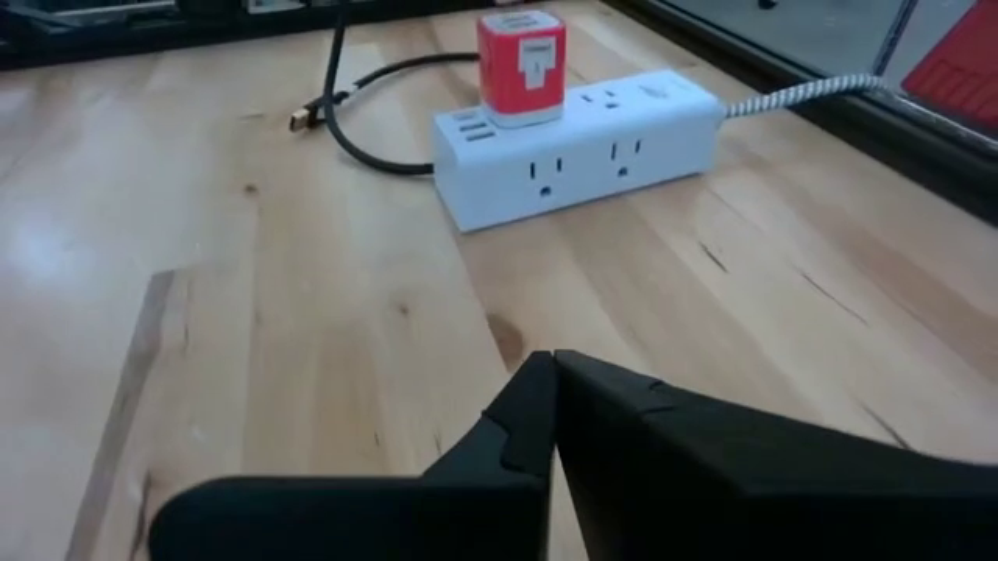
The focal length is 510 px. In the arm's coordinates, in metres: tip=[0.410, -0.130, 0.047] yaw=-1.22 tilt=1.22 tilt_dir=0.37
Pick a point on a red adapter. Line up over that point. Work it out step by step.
Red adapter: at (521, 36)
Where the gripper would land: (548, 489)
Gap right in the image ≈ -0.001 m
Gap up in the image ≈ 0.136 m
Image right, in the arm's axes = (cos(yaw), sin(yaw)) = (cos(-1.22), sin(-1.22)) = (0.344, -0.939)
Image up, in the arm's axes = (-sin(yaw), cos(yaw)) = (0.939, 0.344)
Move = gap right × image right + gap up × image up = -0.001 × (0.344, -0.939) + 0.136 × (0.939, 0.344) = (0.127, 0.048) m
New position = tip + move = (0.410, -0.130) + (0.127, 0.048) = (0.537, -0.082) m
Distance to move = √(0.127² + 0.048²) = 0.136 m
Lined up before moving (within 0.02 m)? 0.136 ≥ 0.02, so no
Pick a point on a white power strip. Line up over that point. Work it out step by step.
White power strip: at (632, 137)
Where the gripper would land: (548, 489)
Gap right in the image ≈ 0.048 m
Gap up in the image ≈ 0.144 m
Image right, in the arm's axes = (cos(yaw), sin(yaw)) = (cos(-1.22), sin(-1.22)) = (0.344, -0.939)
Image up, in the arm's axes = (-sin(yaw), cos(yaw)) = (0.939, 0.344)
Move = gap right × image right + gap up × image up = 0.048 × (0.344, -0.939) + 0.144 × (0.939, 0.344) = (0.152, 0.004) m
New position = tip + move = (0.410, -0.130) + (0.152, 0.004) = (0.562, -0.126) m
Distance to move = √(0.152² + 0.004²) = 0.152 m
Lined up before moving (within 0.02 m)? 0.152 ≥ 0.02, so no
